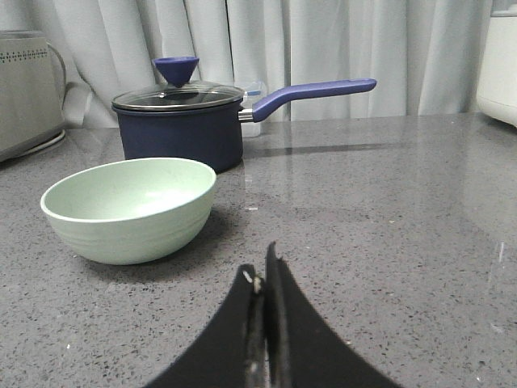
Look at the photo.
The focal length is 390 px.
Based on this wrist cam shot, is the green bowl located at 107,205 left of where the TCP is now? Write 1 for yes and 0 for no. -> 1
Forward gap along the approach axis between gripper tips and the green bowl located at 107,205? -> About 9.5 in
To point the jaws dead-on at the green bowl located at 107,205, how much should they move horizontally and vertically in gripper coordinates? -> Left 5.5 in and down 3.0 in
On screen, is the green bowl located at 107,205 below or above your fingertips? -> Above
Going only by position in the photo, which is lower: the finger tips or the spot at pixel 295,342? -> The spot at pixel 295,342
